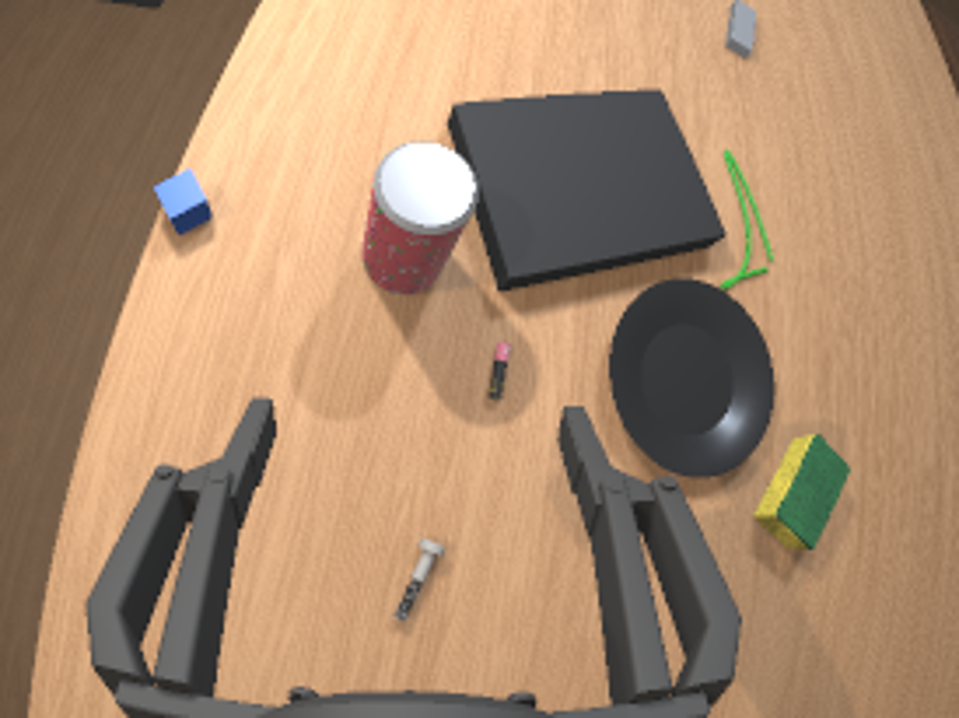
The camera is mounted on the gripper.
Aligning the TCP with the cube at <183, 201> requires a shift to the left.
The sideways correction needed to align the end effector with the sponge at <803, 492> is 0.32 meters to the right.
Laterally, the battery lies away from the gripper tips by 0.06 meters to the right.
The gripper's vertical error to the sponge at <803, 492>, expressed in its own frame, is 0.23 meters down.
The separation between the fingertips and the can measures 0.19 meters.
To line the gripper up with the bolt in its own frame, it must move 0.23 meters down.
